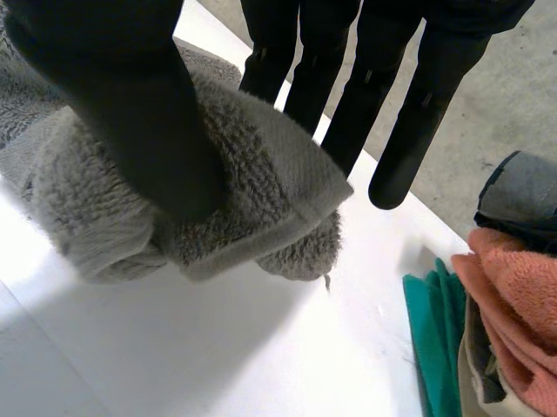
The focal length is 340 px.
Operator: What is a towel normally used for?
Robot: Drying things
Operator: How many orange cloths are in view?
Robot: One
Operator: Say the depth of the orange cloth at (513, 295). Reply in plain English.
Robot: Measured from the camera, the orange cloth at (513, 295) is 171mm away.
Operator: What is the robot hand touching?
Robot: A grey towel
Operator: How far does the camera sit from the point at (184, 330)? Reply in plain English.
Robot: Along the camera's viewing axis, the point at (184, 330) is 146mm out.
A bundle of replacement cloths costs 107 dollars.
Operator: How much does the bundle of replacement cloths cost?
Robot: 107 dollars
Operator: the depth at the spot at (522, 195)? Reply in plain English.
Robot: The camera is separated from the spot at (522, 195) by 210mm.
